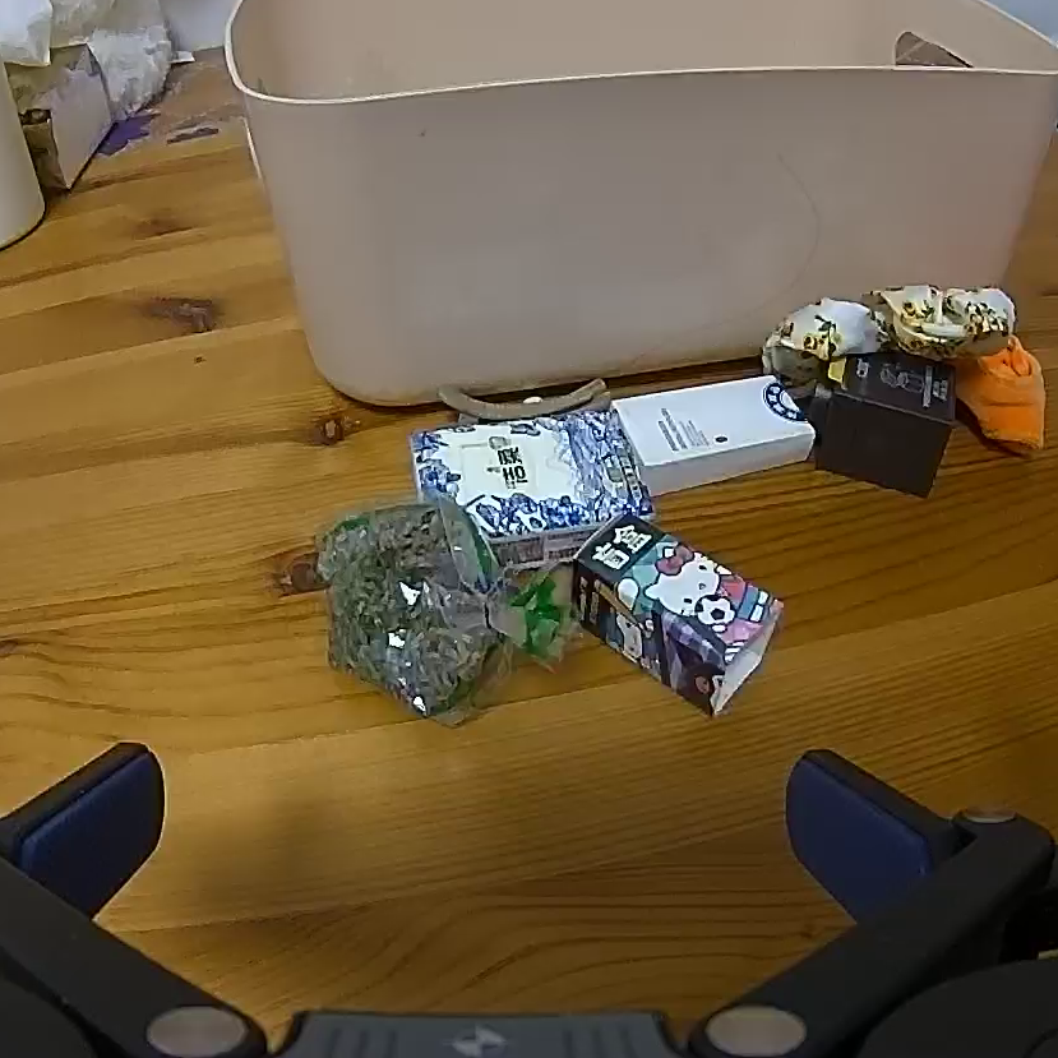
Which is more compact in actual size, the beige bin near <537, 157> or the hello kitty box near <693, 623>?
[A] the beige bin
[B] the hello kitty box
B
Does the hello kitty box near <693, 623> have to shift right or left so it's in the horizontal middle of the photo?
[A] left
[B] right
A
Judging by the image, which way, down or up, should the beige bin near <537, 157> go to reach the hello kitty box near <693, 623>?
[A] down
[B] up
A
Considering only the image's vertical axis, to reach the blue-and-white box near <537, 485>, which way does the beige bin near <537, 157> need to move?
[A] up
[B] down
B
